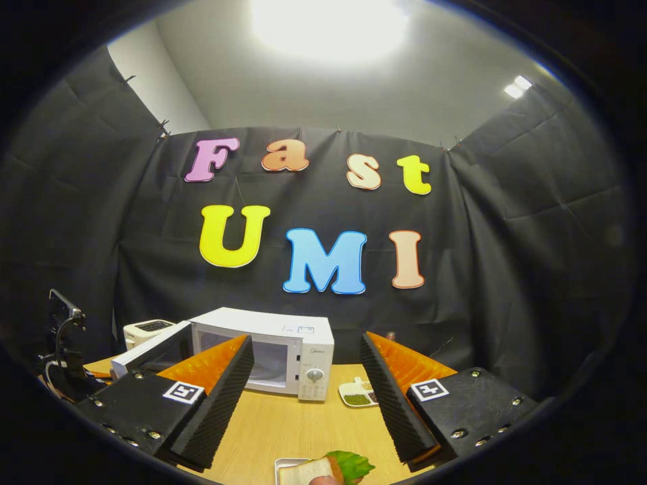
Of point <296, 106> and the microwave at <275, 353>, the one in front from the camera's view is the microwave at <275, 353>.
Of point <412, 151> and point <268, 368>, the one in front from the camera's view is point <268, 368>.
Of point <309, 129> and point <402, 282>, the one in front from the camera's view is point <402, 282>.
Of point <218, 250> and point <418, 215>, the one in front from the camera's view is point <218, 250>.
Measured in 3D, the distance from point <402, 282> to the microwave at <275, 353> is 63 cm.
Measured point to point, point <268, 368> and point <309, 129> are 128 cm apart.
